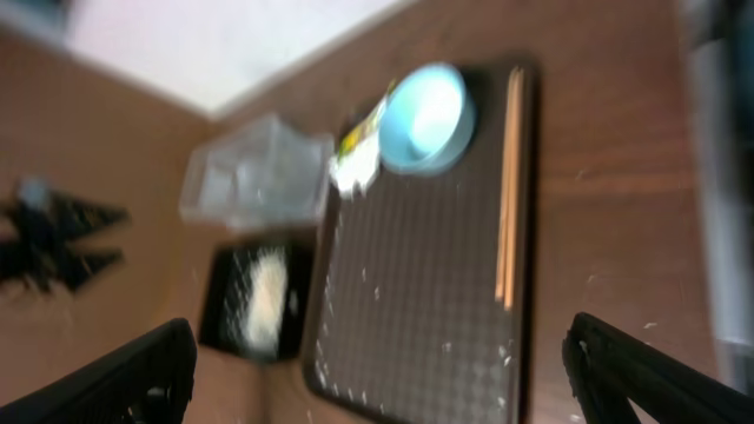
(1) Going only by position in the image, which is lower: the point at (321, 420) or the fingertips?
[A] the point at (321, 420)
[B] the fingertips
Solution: A
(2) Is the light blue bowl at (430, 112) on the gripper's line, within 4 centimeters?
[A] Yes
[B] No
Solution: B
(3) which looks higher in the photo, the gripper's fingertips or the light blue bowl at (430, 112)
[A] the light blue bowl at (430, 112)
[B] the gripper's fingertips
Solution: A
